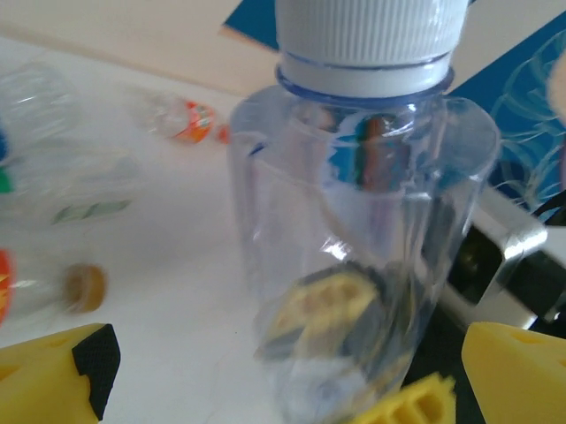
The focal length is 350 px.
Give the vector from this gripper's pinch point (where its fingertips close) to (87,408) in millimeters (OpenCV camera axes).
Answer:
(-48, 12, -11)

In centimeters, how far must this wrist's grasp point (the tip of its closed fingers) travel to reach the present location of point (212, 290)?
34.5

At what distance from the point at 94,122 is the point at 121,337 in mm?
264

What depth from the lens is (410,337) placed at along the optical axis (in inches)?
7.07

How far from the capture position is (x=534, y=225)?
0.129 metres

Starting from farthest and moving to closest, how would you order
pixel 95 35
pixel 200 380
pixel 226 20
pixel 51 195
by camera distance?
1. pixel 226 20
2. pixel 95 35
3. pixel 200 380
4. pixel 51 195

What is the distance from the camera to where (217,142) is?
1.922ft

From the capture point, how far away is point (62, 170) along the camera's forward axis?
345 mm

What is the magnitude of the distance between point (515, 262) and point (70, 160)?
15.61 inches

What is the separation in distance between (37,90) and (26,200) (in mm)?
100

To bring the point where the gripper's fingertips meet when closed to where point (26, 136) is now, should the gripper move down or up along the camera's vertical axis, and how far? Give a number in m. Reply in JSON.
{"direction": "up", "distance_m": 0.102}

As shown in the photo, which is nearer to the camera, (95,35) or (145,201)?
(145,201)

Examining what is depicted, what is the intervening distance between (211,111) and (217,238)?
0.628 ft

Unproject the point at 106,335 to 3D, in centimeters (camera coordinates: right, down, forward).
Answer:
(-4.6, 3.2, 9.0)

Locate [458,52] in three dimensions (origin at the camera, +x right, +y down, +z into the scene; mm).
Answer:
(327, -297, 643)

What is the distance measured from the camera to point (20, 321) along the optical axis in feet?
0.871

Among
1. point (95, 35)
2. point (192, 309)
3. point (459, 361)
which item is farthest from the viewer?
point (95, 35)

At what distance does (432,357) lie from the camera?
16.6 cm

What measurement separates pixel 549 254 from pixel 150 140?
0.468 m

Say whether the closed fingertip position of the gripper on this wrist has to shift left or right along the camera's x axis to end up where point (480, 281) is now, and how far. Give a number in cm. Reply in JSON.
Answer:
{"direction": "right", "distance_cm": 8.0}

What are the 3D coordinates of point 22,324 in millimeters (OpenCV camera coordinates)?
(-201, 87, 265)

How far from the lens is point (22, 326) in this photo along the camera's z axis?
0.868 feet

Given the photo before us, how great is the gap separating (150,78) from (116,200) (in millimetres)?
273

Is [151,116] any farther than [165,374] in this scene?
Yes

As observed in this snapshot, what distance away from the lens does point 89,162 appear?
38.1 centimetres

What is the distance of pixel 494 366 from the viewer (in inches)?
3.16

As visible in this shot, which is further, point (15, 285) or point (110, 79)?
point (110, 79)
